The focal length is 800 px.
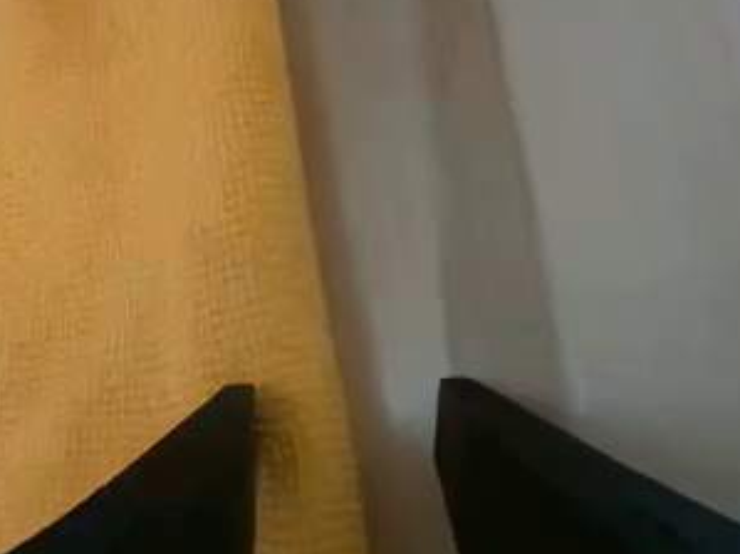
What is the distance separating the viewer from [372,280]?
0.11 m

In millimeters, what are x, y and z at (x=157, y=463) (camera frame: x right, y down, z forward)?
(-21, 18, 77)

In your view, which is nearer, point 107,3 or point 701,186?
point 701,186

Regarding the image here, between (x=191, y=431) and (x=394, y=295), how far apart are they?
0.04 metres

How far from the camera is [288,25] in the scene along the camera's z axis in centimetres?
12.6

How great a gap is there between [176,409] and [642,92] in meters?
0.07

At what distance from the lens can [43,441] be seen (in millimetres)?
118

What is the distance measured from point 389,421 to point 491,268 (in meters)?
0.03

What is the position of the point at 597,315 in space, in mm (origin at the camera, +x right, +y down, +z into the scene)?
(28, 5, 103)

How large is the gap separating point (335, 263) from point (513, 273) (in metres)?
0.03

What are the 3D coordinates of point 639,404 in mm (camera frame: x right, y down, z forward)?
(32, 15, 100)

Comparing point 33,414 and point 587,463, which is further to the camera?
point 33,414

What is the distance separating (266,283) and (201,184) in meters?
0.02

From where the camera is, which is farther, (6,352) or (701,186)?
(6,352)

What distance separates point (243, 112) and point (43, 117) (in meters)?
0.04

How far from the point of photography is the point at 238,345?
0.359 ft

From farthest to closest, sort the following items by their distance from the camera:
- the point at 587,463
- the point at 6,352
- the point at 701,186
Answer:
the point at 6,352, the point at 701,186, the point at 587,463

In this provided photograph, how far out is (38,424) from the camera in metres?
0.12

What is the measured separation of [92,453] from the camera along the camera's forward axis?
0.12 metres

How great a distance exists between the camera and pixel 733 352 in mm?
97

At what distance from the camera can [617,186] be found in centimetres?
10.5

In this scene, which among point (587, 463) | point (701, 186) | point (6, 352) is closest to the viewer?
point (587, 463)

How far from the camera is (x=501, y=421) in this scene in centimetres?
9.3
